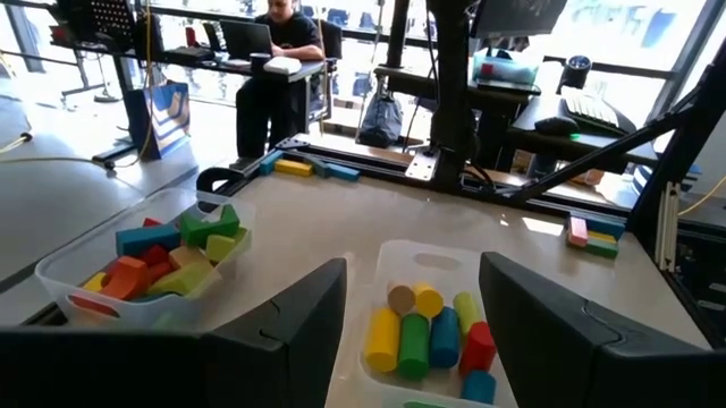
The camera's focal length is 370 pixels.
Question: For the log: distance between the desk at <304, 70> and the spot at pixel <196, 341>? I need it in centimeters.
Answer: 230.4 cm

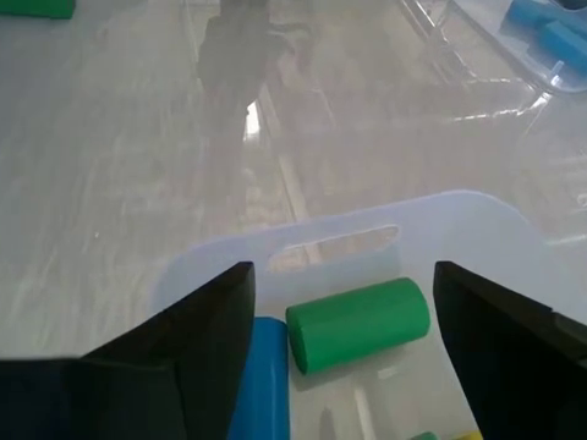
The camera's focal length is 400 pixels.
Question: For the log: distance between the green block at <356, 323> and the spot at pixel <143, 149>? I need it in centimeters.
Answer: 17.5 cm

